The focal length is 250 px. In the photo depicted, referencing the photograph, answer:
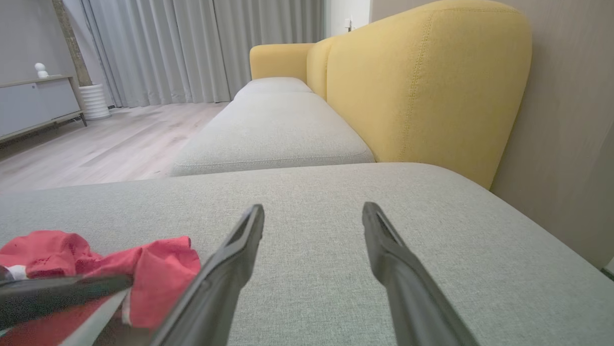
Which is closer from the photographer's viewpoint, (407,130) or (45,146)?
(407,130)

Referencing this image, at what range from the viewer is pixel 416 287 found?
0.207 feet

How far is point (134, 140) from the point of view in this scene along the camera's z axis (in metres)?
2.008

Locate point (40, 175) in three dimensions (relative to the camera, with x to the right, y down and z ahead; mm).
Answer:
(-1615, 12, 1443)

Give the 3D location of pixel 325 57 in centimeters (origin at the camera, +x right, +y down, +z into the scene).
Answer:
(11.8, -74.5, 165.2)

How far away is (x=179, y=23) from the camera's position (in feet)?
10.579

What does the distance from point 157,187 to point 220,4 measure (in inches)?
142.25

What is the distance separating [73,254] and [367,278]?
280 millimetres

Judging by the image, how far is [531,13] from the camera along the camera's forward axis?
1.855 feet

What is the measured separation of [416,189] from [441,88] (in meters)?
0.302

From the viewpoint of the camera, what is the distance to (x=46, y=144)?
2039 mm

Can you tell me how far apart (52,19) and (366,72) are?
3.568 m

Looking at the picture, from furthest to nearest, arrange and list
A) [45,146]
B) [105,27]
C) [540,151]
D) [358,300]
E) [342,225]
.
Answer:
1. [105,27]
2. [45,146]
3. [540,151]
4. [342,225]
5. [358,300]

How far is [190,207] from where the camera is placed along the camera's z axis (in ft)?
1.103

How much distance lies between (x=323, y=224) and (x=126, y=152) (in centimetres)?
194.4

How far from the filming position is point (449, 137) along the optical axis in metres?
0.600

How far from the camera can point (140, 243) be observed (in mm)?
270

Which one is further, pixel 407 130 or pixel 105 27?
pixel 105 27

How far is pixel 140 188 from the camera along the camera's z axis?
0.407 metres

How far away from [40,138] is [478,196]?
3.316m

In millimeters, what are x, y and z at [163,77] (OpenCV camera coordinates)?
(-1956, -1298, 3452)

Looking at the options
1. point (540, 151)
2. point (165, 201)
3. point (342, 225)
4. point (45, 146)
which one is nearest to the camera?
point (342, 225)

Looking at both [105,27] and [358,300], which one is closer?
[358,300]
